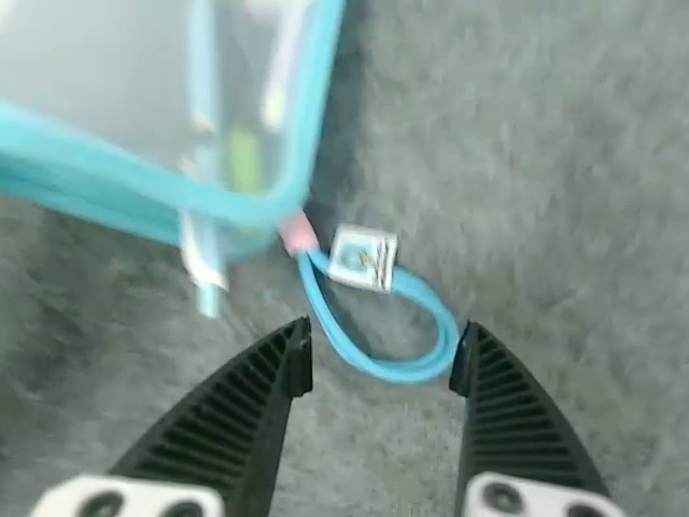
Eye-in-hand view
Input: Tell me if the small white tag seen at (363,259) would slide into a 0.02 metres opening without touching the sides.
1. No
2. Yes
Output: 1
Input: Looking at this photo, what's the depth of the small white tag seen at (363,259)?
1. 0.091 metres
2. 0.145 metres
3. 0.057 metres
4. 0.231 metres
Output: 4
